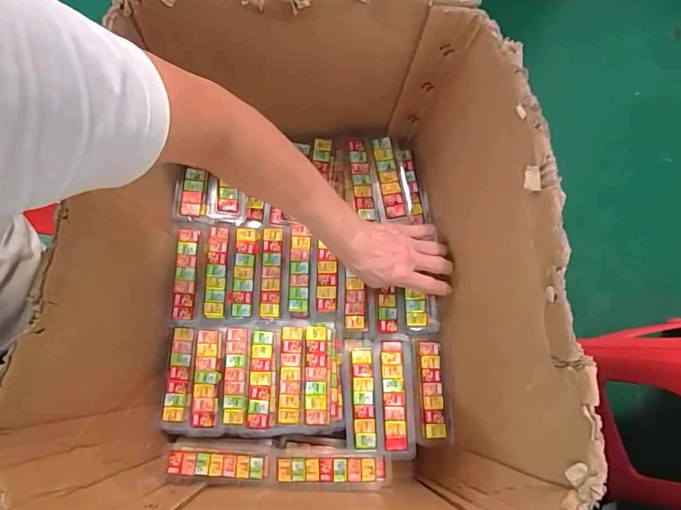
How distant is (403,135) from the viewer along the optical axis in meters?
0.632

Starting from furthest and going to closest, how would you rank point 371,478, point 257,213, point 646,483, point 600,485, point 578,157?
point 578,157 > point 646,483 > point 257,213 > point 371,478 > point 600,485

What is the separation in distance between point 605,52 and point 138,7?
1.286m

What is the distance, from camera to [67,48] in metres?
0.206

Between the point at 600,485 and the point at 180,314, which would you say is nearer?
the point at 600,485

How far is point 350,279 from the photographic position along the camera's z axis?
579 mm

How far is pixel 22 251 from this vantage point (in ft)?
1.363

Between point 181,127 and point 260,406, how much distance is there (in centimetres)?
34.3

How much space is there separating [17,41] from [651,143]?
4.663 ft

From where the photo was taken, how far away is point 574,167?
3.939 ft

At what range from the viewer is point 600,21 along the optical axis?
126.7 centimetres

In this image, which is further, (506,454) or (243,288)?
(243,288)

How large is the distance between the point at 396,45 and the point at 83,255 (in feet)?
1.256

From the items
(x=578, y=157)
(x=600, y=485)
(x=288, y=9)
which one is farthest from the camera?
(x=578, y=157)

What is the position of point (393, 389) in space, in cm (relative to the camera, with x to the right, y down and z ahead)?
(6.6, 17.2, 53.4)

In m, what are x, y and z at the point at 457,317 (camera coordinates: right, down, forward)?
(0.144, 0.079, 0.534)

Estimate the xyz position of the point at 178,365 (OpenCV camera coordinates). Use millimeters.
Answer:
(-214, 146, 533)

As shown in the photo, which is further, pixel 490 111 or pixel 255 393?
pixel 255 393

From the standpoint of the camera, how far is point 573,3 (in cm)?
128.8

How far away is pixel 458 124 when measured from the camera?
515 millimetres

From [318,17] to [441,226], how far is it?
307 mm

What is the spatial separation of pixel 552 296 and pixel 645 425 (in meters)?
0.836

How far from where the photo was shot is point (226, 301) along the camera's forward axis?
55.1cm
